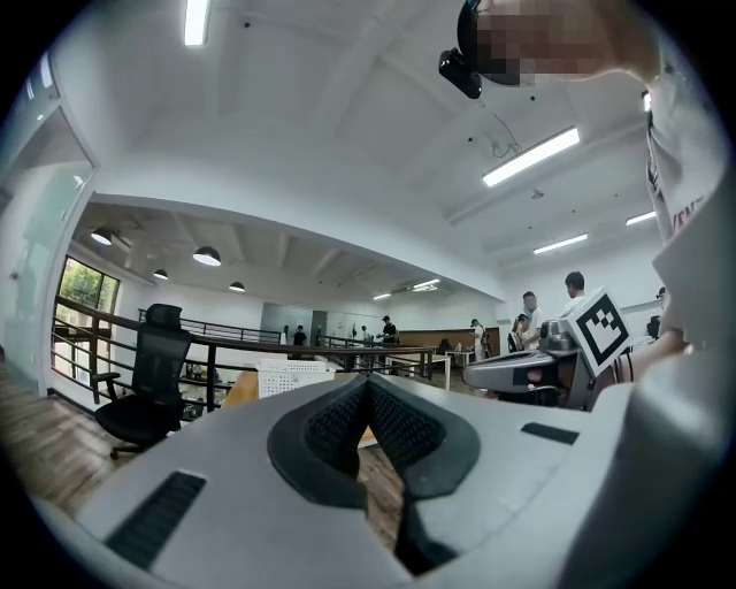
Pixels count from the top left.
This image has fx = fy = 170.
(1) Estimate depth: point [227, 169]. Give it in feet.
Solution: Point [227, 169] sits 4.5 feet from the camera.
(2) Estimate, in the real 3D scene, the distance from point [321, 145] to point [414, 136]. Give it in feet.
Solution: A straight line from point [321, 145] to point [414, 136] would be 4.4 feet long.
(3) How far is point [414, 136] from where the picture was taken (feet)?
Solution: The estimated depth of point [414, 136] from the camera is 6.3 feet.
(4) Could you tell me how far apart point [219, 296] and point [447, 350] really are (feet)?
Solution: As the crow flies, point [219, 296] to point [447, 350] is 27.4 feet.
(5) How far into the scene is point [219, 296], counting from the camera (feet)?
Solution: In camera coordinates, point [219, 296] has a depth of 17.9 feet.
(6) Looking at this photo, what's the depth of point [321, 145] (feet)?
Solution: The z-distance from the camera to point [321, 145] is 6.7 feet.
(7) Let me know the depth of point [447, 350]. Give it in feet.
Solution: Looking through the camera, point [447, 350] is about 16.7 feet away.
